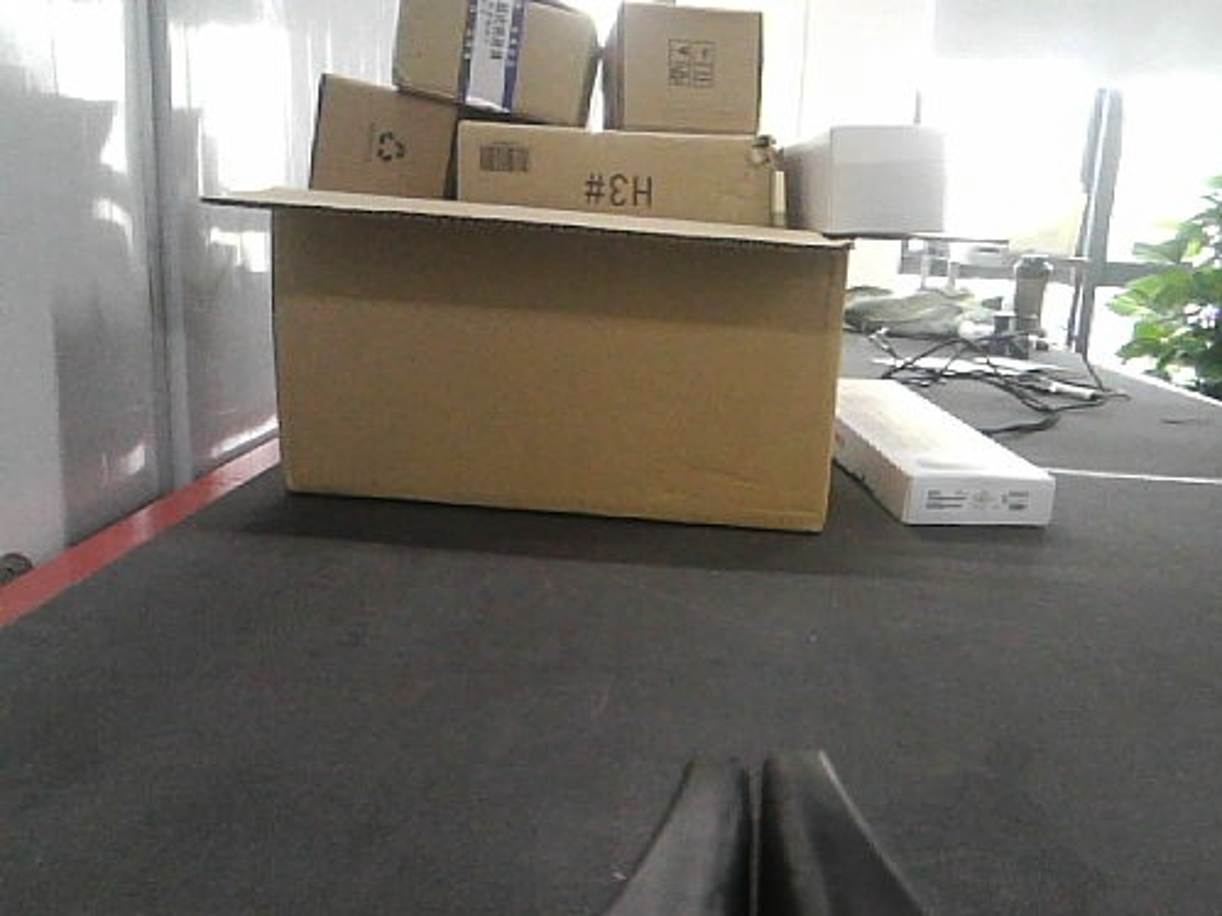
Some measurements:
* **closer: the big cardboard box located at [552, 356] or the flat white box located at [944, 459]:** big cardboard box
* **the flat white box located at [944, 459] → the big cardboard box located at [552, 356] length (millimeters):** 378
